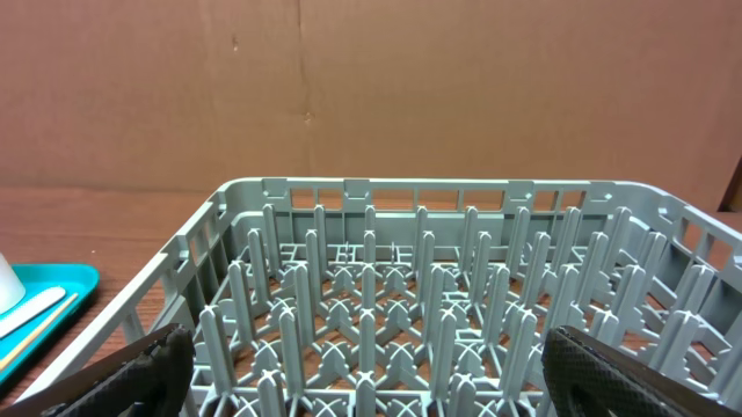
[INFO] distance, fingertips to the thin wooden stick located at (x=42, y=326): 0.402 meters
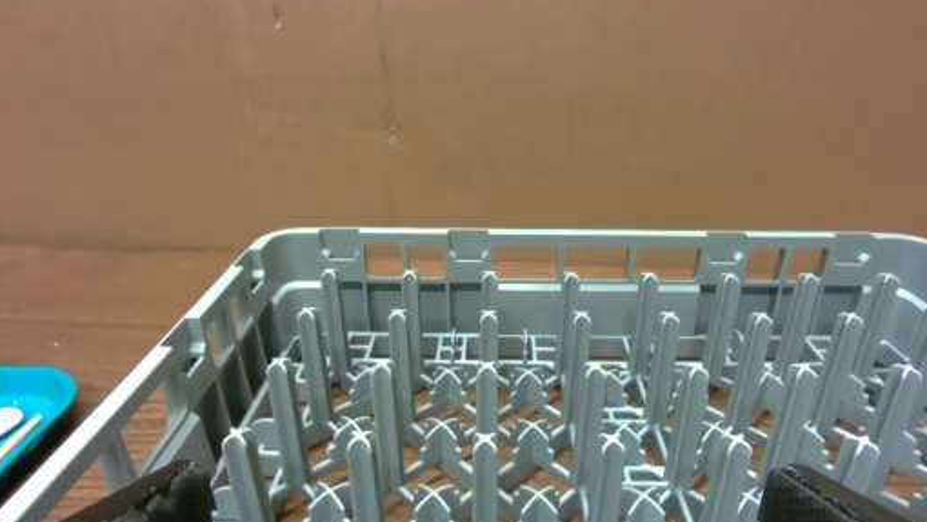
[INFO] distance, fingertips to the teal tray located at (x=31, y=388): 0.445 meters
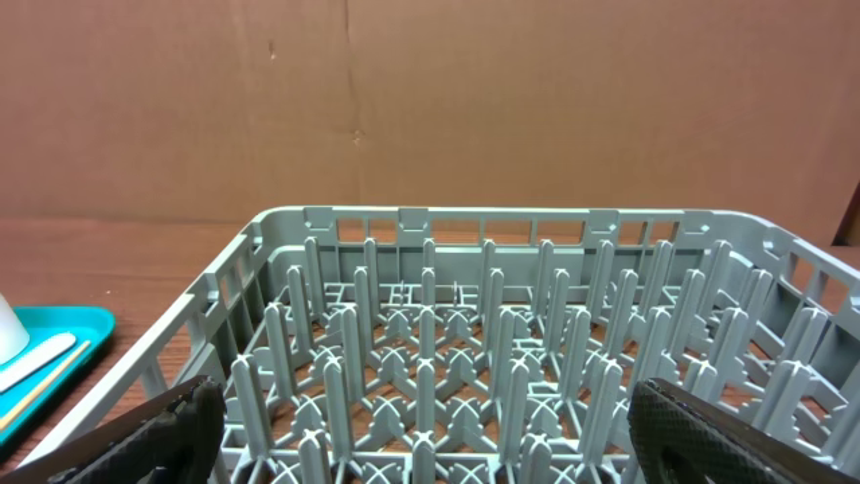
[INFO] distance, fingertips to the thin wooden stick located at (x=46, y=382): 0.397 meters
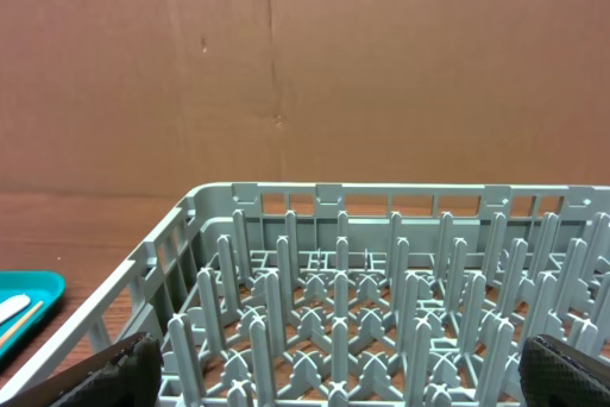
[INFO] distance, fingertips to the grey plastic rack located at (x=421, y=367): 0.171 meters
